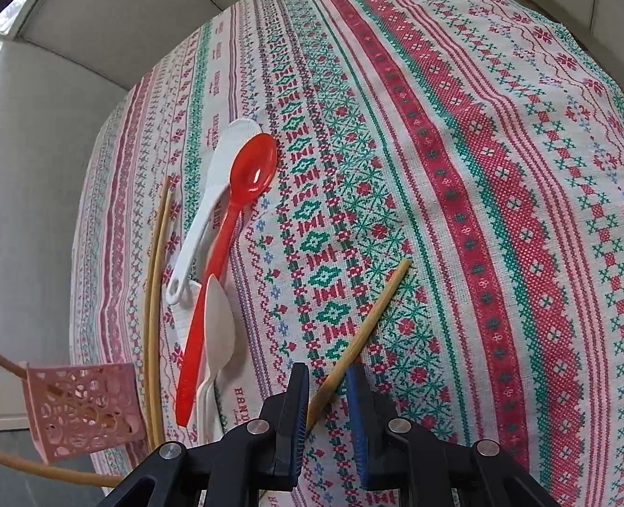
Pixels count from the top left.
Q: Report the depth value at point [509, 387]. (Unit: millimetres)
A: ~91 mm
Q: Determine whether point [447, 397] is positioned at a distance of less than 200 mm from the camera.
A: yes
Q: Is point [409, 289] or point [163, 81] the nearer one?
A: point [409, 289]
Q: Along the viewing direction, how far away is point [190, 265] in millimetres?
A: ~165 mm
